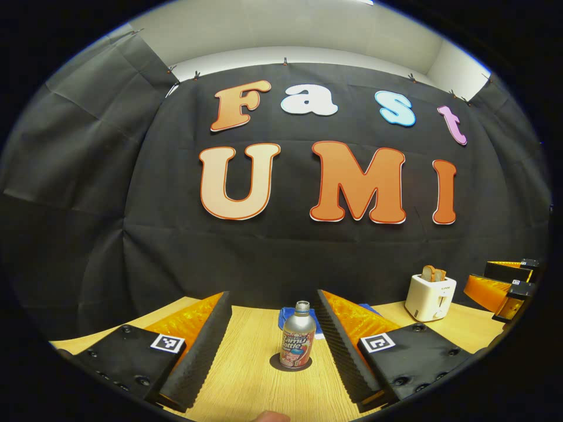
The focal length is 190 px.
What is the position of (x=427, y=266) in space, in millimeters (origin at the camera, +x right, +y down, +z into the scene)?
(532, 223, 498)

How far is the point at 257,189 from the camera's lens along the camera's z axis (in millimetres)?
598

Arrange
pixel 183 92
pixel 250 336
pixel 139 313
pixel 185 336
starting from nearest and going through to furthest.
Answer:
1. pixel 185 336
2. pixel 250 336
3. pixel 139 313
4. pixel 183 92

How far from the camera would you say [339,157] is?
592 mm

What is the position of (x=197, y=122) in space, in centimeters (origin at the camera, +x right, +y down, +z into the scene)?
(-35.3, -43.3, 66.2)

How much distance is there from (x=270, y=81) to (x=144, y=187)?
0.768m

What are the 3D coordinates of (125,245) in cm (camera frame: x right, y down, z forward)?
(-65.9, 16.5, 57.8)

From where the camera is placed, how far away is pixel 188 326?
0.085 m

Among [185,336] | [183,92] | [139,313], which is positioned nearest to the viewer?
[185,336]

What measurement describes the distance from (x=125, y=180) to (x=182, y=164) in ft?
1.002

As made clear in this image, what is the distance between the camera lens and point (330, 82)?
0.629m

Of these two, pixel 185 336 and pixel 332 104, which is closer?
pixel 185 336

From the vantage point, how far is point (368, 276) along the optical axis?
0.581 metres

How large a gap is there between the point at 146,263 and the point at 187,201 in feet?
1.128

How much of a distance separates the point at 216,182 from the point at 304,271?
451 millimetres

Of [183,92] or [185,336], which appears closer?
[185,336]

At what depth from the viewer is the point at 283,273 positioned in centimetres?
57.5

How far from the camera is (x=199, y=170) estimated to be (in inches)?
25.14

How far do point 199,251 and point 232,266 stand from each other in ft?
0.443

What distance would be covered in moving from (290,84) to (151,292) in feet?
3.885

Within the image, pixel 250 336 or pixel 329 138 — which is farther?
pixel 329 138

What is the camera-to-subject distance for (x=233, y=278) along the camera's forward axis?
58.2 centimetres

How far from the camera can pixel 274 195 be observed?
59.1cm
